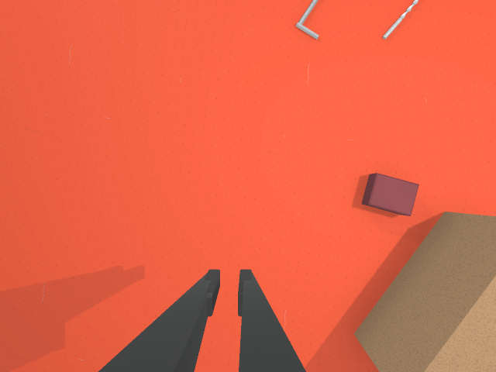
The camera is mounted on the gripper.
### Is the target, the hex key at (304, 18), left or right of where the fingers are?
Right, I think.

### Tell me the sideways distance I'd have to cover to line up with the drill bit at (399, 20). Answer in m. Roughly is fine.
That's 0.17 m to the right.

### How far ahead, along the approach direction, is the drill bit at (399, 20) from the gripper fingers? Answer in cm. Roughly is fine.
Close to 14 cm.

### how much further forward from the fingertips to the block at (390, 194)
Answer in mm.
116 mm.

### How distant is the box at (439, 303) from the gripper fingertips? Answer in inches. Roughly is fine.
Around 7 in to the box at (439, 303).

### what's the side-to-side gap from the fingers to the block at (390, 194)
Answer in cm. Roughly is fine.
15 cm to the right, approximately.

